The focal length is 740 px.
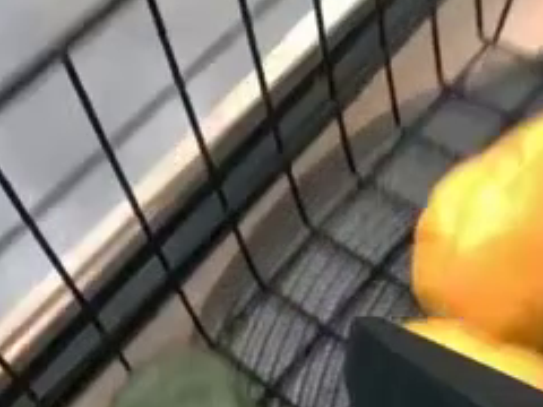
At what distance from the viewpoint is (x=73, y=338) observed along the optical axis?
0.246 metres

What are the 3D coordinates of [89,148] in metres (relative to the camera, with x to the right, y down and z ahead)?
(-0.362, -0.111, 1.423)

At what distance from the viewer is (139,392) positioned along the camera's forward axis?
0.676ft

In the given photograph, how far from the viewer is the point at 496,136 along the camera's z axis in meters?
0.298

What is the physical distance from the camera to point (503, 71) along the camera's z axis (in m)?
0.317

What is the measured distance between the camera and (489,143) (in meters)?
0.297

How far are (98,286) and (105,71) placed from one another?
4.441 feet

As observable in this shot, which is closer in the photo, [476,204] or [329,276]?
[476,204]

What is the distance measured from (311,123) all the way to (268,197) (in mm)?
36

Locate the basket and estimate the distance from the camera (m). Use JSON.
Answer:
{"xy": [125, 105], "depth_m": 1.483}

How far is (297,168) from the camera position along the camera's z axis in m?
0.297

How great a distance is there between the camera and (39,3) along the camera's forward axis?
5.513 ft

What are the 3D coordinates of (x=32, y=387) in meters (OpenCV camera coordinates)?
(-0.080, 0.063, 0.236)

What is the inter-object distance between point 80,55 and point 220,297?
1.408 metres

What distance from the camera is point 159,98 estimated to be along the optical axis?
1479mm

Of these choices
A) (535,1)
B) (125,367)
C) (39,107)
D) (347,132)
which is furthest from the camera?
(39,107)

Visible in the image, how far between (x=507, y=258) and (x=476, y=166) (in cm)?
3.8

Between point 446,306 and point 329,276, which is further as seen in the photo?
point 329,276
